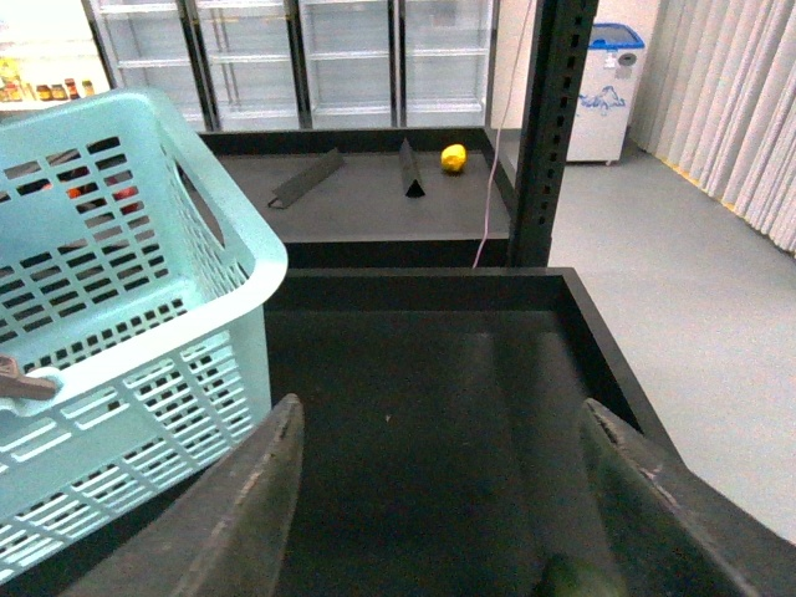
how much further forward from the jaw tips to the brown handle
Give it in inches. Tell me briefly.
About 3.1 inches along the axis.

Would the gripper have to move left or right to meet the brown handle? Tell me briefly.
Hmm, left.

